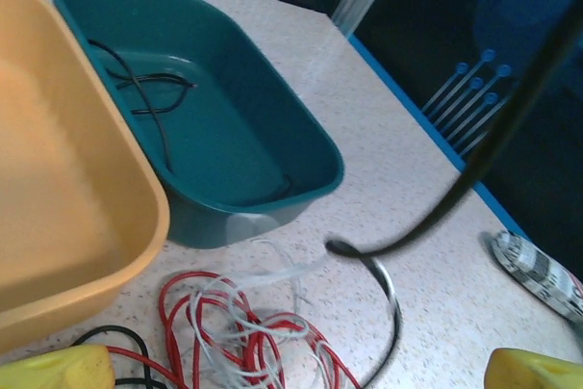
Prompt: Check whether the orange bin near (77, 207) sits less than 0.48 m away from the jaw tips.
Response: yep

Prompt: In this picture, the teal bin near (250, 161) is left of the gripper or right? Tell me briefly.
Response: Hmm, left.

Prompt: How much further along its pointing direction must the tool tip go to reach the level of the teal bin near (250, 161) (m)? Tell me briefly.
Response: I'd say 0.276 m.

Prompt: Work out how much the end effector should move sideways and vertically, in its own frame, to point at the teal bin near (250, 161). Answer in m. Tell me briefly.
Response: Move the gripper 0.046 m left and 0.030 m down.

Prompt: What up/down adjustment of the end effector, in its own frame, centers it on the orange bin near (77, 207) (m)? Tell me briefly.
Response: Move 0.023 m down.

